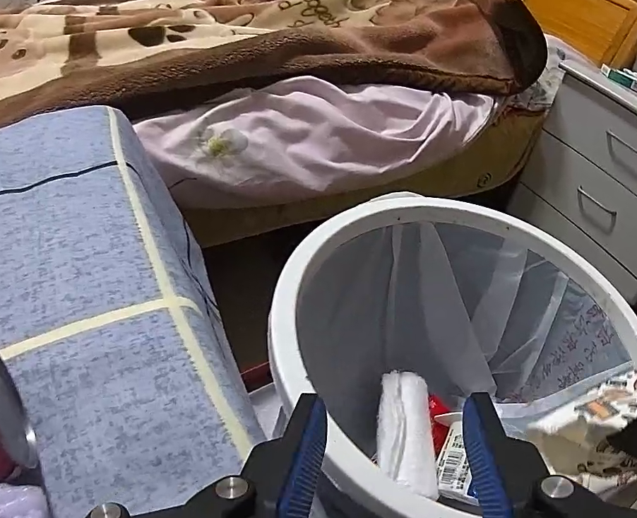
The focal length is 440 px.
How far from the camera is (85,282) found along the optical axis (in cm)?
21.6

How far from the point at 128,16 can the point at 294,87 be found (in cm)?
59.0

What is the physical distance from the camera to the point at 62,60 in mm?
675

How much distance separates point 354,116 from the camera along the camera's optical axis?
61.7 cm

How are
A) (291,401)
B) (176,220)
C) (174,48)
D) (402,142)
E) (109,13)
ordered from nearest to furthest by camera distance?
(291,401) < (176,220) < (402,142) < (174,48) < (109,13)

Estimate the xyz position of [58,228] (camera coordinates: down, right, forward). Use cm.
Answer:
(-2.2, -17.0, 24.4)

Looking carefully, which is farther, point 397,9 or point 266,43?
point 397,9

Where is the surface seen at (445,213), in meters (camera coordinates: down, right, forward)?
(-0.034, 0.091, 0.307)

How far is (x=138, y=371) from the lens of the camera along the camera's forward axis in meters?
0.182

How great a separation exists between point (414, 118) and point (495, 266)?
1.357ft

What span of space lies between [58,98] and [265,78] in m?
0.292

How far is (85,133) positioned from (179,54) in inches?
9.76

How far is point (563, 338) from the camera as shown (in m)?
0.293

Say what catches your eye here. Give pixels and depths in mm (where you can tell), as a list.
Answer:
- red-and-white labelled packet (453, 454)
- rolled white tissue wad (404, 426): 287 mm
- blue-grey patterned cover (72, 249): 233 mm
- white bin (291, 334): 201 mm
- wrapper (609, 405): 150 mm

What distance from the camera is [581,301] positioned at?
277mm

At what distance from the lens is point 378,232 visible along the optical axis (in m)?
0.294

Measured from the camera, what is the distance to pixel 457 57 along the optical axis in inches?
29.47

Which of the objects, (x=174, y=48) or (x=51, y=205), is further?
(x=174, y=48)
